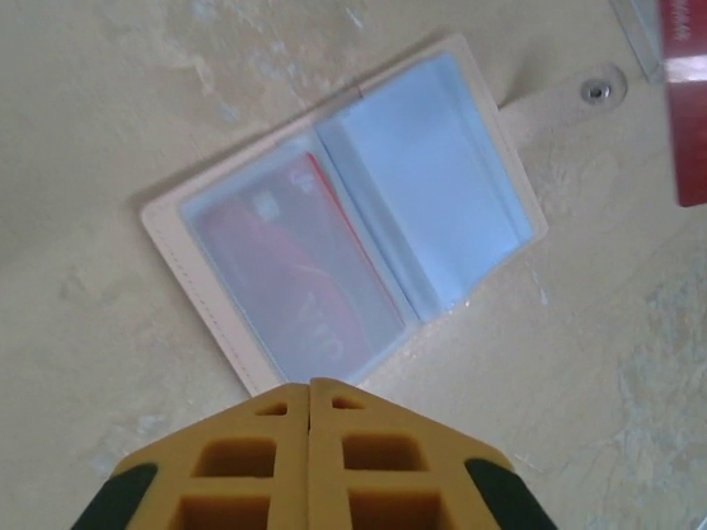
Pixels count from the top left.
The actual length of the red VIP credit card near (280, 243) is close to 90 mm.
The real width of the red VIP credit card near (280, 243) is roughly 56 mm.
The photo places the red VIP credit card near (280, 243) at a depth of 195 mm.
